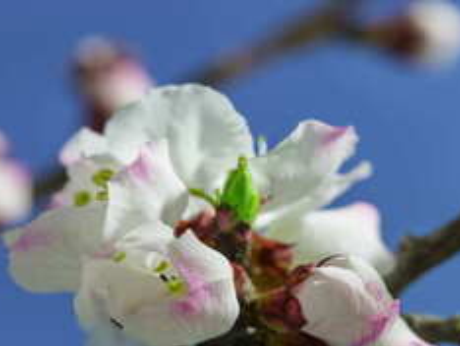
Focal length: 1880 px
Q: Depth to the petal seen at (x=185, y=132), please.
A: 7.0 inches
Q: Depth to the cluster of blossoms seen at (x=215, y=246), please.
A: 6.7 inches
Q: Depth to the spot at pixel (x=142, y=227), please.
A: 6.4 inches
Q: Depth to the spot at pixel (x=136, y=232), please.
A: 6.4 inches
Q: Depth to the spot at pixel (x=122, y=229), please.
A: 6.5 inches
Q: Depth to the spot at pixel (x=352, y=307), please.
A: 6.4 inches
